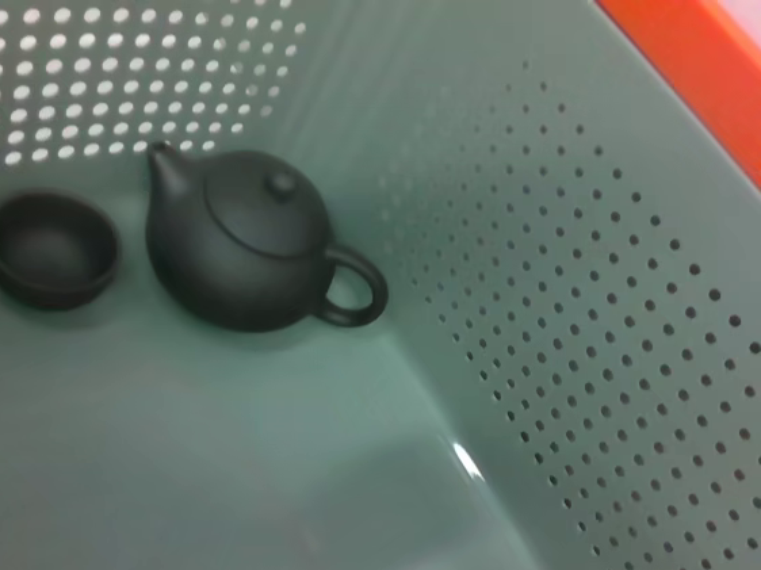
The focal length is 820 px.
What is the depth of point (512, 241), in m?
0.323
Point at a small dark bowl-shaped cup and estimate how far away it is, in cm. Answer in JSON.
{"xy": [52, 249], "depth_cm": 31.9}
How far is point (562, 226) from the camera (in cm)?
30.3
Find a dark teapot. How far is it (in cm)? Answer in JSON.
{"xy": [241, 247], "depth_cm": 32.0}
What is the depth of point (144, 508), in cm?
29.8
